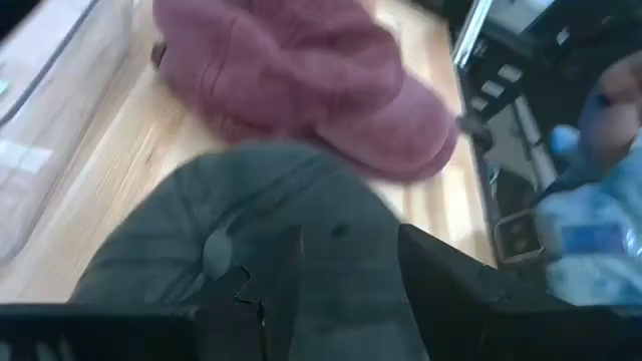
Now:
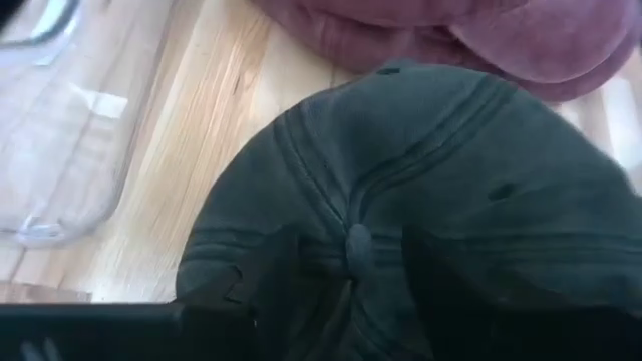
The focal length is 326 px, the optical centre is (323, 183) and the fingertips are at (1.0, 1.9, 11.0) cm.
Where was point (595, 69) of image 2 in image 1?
[427, 163]
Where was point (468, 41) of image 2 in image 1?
[330, 139]
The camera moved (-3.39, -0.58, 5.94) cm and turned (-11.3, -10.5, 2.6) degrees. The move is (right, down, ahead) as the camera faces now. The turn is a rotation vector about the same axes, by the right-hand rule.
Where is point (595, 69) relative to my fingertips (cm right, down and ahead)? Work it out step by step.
Match in image 1: (427, 163)
Lens distortion: small
Corrected for the turn = (427, 163) rotated by (11.3, 10.5, -2.6) degrees = (500, 85)
Disparity in x = 500 - 595 = -95 px
Pixels from centre = 500 - 323 = 177 px
Depth = (focal length * move right - pixels from centre * move ahead) / disparity = (326 * (-3.39) - 177 * 5.94) / (-95) = (-1105.14 - 1051.38) / (-95) = -2156.52 / (-95) = 22.7 cm
Right of the camera ~ 19.2 cm
Down from the camera ~ -8.1 cm
From the fingertips = (right, down, depth) - fingertips = (19.2, -8.1, 22.7) - (1.0, 1.9, 11.0) = (18.2, -10.0, 11.7) cm
If I closed now, would that point be between the fingertips? no
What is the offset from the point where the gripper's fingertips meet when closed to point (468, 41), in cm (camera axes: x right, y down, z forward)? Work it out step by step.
Match in image 1: (330, 139)
Lens distortion: small
Corrected for the turn = (330, 139) rotated by (11.3, 10.5, -2.6) degrees = (389, 67)
Disparity in x = 389 - 468 = -79 px
Pixels from centre = 389 - 323 = 66 px
Depth = (focal length * move right - pixels from centre * move ahead) / disparity = (326 * (-3.39) - 66 * 5.94) / (-79) = (-1105.14 - 392.04) / (-79) = -1497.18 / (-79) = 19.0 cm
Right of the camera ~ 8.6 cm
Down from the camera ~ -8.4 cm
From the fingertips = (right, down, depth) - fingertips = (8.6, -8.4, 19.0) - (1.0, 1.9, 11.0) = (7.6, -10.3, 8.0) cm
If I closed now, would that point be between the fingertips? no
